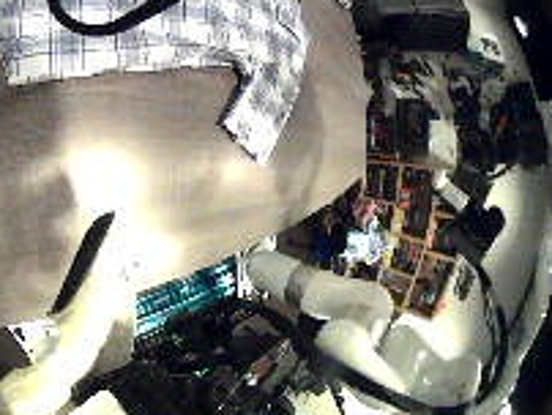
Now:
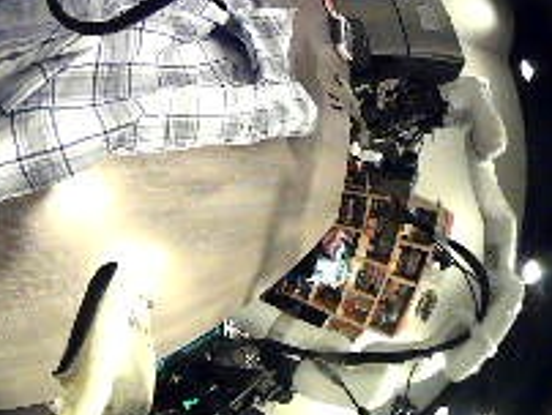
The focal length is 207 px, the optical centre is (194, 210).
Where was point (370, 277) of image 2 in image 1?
[406, 254]
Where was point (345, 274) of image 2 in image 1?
[380, 249]
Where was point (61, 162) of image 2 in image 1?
[25, 44]
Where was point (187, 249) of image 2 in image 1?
[159, 148]
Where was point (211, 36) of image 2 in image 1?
out of view
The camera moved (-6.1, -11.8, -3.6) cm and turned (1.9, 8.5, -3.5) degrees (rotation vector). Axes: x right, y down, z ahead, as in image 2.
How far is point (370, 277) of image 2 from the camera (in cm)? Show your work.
In image 1: (406, 254)
Lens distortion: too large to triangulate
Depth ~ 177.6 cm
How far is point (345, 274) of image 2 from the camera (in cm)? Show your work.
In image 1: (380, 249)
Lens distortion: too large to triangulate
Depth ~ 139.3 cm
